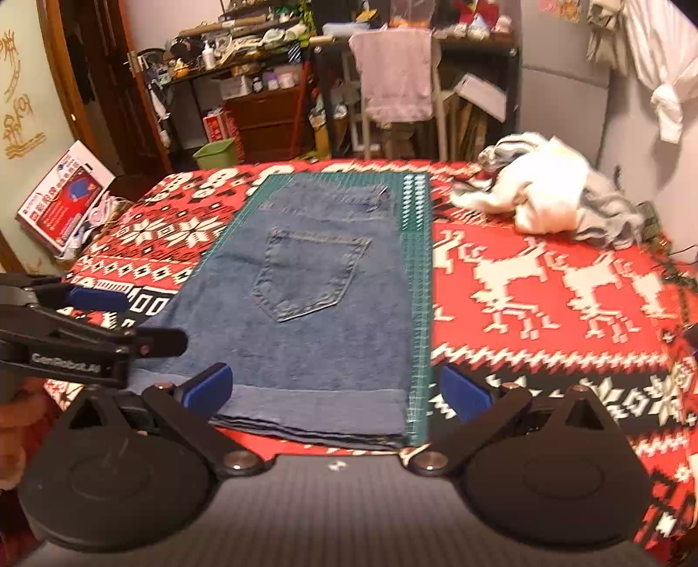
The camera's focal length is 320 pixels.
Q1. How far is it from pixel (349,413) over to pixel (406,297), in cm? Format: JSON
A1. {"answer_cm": 12.4}

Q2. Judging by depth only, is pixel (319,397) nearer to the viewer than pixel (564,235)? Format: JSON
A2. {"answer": true}

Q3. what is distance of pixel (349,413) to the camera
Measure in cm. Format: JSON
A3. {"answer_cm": 23.1}

